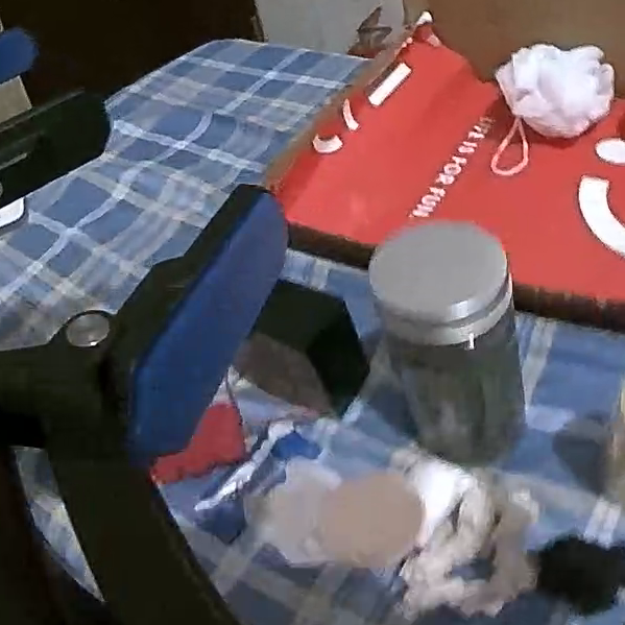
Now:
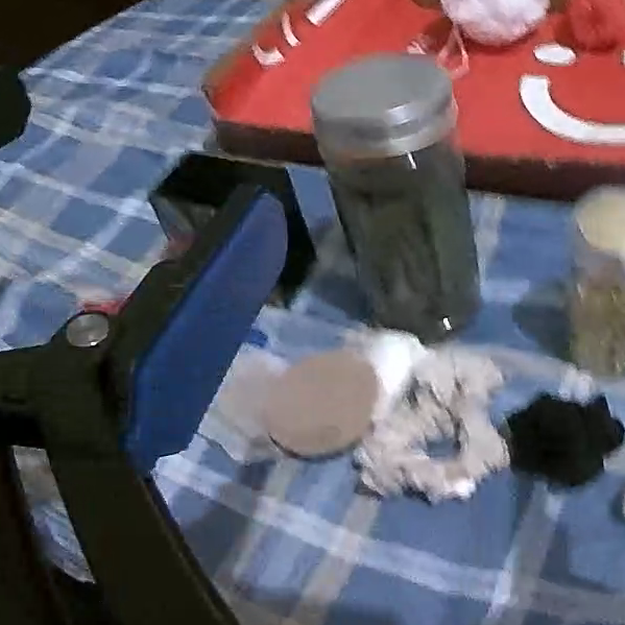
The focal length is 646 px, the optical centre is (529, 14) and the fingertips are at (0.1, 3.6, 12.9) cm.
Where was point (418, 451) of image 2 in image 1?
[455, 575]
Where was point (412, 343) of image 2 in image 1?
[456, 474]
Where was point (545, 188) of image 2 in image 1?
[594, 319]
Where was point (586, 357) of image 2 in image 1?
[617, 493]
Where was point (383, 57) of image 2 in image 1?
[443, 217]
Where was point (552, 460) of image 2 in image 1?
[574, 588]
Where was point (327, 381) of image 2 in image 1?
[376, 501]
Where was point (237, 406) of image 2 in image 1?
[291, 515]
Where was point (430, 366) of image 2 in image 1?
[471, 498]
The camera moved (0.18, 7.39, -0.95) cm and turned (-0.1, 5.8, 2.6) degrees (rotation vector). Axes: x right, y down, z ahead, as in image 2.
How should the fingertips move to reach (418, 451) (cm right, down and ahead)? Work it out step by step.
Match in image 1: (455, 575)
Lens distortion: too large to triangulate
Depth ≈ 20.3 cm
Right of the camera ≈ -4.2 cm
Down from the camera ≈ 16.8 cm
From the fingertips = (right, down, depth) - fingertips = (-4.2, 16.8, 20.3) - (0.1, 3.6, 12.9) = (-4.3, 13.2, 7.4) cm
Between the fingers? no
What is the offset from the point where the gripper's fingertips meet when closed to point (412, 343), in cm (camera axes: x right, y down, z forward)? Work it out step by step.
Match in image 1: (456, 474)
Lens distortion: too large to triangulate
Depth ≈ 24.8 cm
Right of the camera ≈ -5.0 cm
Down from the camera ≈ 14.1 cm
From the fingertips = (right, down, depth) - fingertips = (-5.0, 14.1, 24.8) - (0.1, 3.6, 12.9) = (-5.1, 10.5, 11.9) cm
Between the fingers? no
